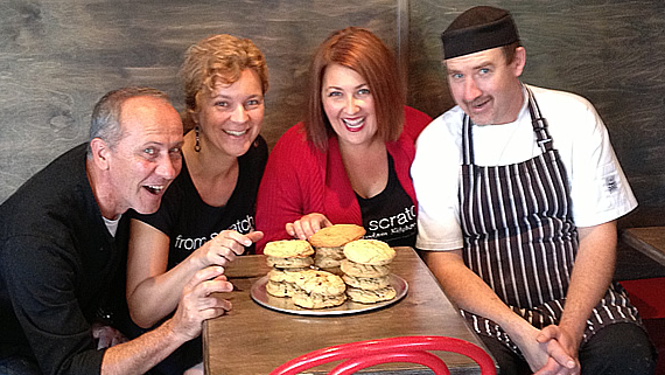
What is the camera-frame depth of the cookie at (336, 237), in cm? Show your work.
Edges: (310, 236), (364, 236)
Actual size across the line of sight: about 15.2 cm
Size in the image = 364 - 310 = 54 px
Focal length: about 800 px
Distance from the camera = focal length * actual size / size in the image = 800 * 15.2 / 54 = 225.2 cm
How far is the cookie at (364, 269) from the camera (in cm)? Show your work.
Edges: (339, 266), (389, 273)
Actual size across the line of sight: about 12.7 cm
Size in the image = sqrt((389 - 339)^2 + (273 - 266)^2) = 50 px
Distance from the camera = focal length * actual size / size in the image = 800 * 12.7 / 50 = 203.2 cm
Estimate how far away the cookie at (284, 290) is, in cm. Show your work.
Edges: (265, 287), (300, 290)
Actual size across the line of sight: about 9.1 cm
Size in the image = sqrt((300 - 265)^2 + (290 - 287)^2) = 35 px
Distance from the camera = focal length * actual size / size in the image = 800 * 9.1 / 35 = 208.0 cm
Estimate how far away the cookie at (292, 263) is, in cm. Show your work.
Edges: (266, 263), (313, 262)
Actual size across the line of sight: about 12.2 cm
Size in the image = sqrt((313 - 266)^2 + (263 - 262)^2) = 47 px
Distance from the camera = focal length * actual size / size in the image = 800 * 12.2 / 47 = 207.7 cm
